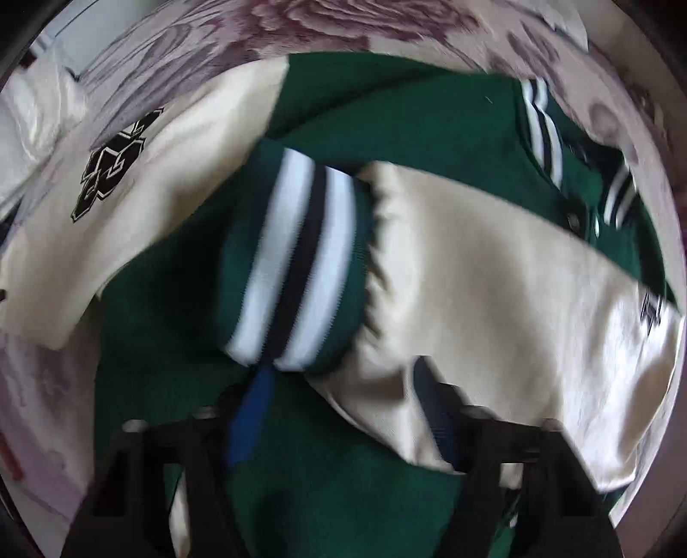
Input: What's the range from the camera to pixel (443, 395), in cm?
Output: 8.3 cm.
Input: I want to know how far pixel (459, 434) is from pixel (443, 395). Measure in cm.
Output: 1.8 cm.
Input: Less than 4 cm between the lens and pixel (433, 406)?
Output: No.
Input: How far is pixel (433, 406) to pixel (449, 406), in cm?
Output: 0.8 cm.
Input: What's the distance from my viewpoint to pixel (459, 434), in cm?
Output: 6.6 cm.
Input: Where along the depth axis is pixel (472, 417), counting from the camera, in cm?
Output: 6.9 cm.
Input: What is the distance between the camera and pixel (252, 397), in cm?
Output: 8.4 cm.
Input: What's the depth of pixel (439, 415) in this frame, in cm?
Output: 7.9 cm.
